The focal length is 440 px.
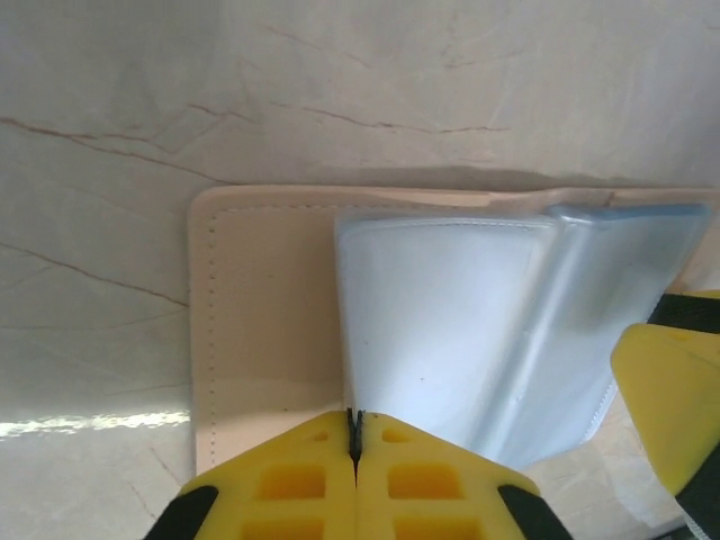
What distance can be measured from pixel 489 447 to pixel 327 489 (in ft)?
0.33

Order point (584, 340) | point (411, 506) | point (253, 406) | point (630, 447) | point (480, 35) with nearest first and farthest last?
point (411, 506) < point (480, 35) < point (253, 406) < point (584, 340) < point (630, 447)

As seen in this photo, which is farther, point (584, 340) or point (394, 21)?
point (584, 340)

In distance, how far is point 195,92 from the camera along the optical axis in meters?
0.06

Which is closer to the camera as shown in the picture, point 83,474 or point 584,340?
point 83,474

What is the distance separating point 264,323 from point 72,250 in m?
0.04

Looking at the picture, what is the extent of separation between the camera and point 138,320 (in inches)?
3.08

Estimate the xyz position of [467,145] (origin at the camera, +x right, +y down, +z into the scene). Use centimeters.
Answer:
(2.3, -2.5, 8.9)

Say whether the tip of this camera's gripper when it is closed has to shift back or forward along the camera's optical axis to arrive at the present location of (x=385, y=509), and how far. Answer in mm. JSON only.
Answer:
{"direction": "back", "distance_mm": 36}

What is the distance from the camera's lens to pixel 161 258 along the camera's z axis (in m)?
0.07

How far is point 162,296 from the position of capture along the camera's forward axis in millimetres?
78

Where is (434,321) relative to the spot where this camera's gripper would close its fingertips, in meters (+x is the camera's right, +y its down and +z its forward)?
(0.019, -0.023, 0.013)

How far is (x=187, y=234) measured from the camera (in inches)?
2.91

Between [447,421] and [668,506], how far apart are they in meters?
0.35

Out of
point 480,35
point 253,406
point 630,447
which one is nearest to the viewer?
point 480,35

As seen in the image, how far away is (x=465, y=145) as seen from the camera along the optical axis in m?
0.09

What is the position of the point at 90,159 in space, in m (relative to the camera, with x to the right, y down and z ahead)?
(-0.038, -0.016, 0.063)

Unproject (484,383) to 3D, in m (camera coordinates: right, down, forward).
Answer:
(0.038, 0.032, 0.127)

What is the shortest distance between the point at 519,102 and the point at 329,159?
1.64 inches

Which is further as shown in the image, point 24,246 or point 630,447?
point 630,447

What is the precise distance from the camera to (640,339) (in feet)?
0.39

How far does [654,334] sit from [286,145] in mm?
106

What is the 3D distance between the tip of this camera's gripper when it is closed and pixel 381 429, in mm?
14

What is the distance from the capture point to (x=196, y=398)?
0.301 ft

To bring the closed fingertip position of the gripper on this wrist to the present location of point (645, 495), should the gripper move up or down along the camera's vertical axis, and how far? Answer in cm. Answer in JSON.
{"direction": "down", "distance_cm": 12.1}

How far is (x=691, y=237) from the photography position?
0.457ft
